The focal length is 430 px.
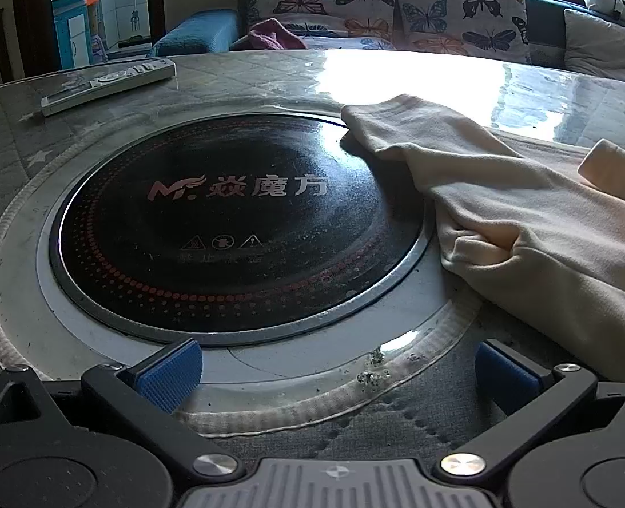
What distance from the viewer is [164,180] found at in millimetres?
263

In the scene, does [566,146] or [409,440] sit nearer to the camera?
[409,440]

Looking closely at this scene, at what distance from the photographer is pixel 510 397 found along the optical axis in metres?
0.107

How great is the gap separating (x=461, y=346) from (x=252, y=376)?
0.082 m

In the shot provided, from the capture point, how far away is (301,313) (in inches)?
7.06

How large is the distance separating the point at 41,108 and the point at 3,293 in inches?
10.56

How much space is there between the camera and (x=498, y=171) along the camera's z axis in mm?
237

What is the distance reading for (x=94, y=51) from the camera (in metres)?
2.925

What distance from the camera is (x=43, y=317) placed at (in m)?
0.170

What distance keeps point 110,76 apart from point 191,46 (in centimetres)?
81.5

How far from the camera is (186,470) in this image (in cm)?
6.3

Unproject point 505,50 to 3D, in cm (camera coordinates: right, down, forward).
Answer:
(85.8, -91.1, 159.7)

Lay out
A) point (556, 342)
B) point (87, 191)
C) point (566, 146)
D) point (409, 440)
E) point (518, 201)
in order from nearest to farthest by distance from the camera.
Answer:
point (409, 440)
point (556, 342)
point (518, 201)
point (87, 191)
point (566, 146)

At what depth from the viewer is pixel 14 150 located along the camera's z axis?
1.002 ft

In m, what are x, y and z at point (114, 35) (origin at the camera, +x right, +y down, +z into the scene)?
(-1.998, -2.127, 3.452)

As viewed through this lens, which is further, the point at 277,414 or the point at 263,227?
the point at 263,227
